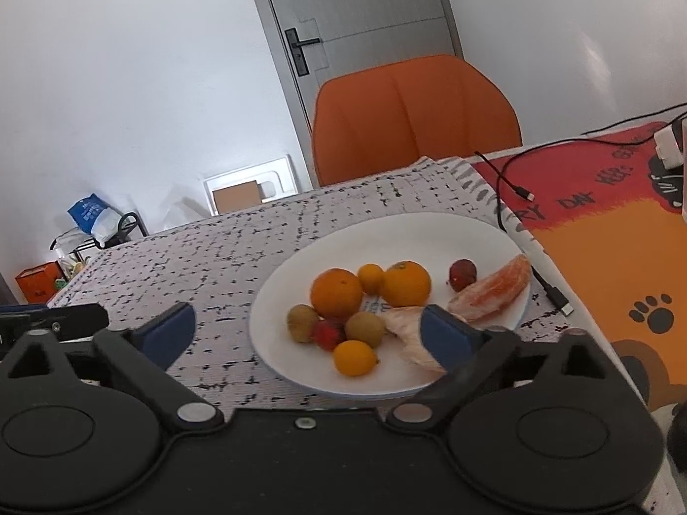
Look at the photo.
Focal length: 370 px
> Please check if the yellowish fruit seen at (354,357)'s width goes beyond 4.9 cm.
no
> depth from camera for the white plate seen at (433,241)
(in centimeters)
about 31.2 cm
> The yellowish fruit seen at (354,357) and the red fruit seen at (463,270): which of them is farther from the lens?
the red fruit
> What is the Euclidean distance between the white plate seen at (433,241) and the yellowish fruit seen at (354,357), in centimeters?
about 14.1 cm
